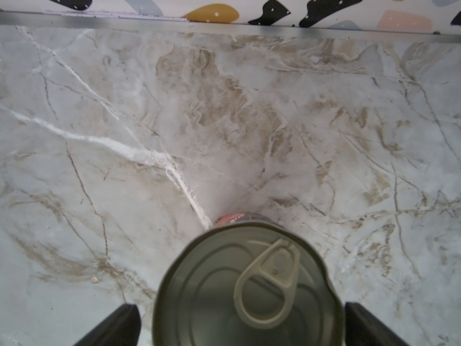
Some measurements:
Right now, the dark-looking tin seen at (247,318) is 1.2 cm from the gripper tips.
